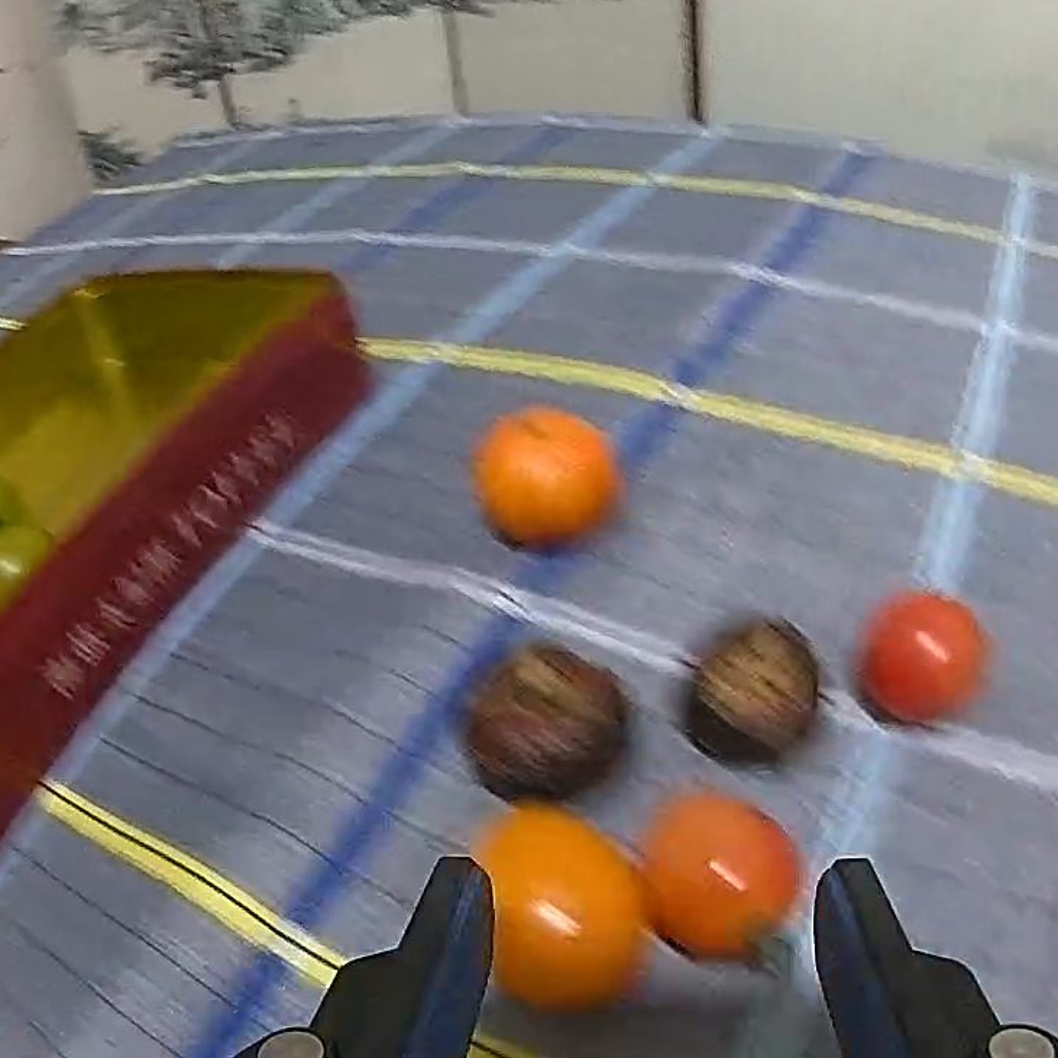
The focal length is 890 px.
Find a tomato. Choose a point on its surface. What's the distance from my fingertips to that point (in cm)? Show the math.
Where the fingertips would meet: pixel (655, 897), depth ≈ 12.9 cm
Tomato: pixel (722, 873), depth ≈ 16.0 cm
Forward = object depth - fingertip depth = 16.0 - 12.9 = 3.1 cm
Right of the fingertips ≈ 1.3 cm
Down from the fingertips ≈ 0.4 cm
Distance = sqrt(forward^2 + right^2 + down^2) = sqrt(3.1^2 + 1.3^2 + 0.4^2) = 3.4 cm
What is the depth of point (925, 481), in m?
0.272
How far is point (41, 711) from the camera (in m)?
0.206
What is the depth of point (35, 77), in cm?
124.1
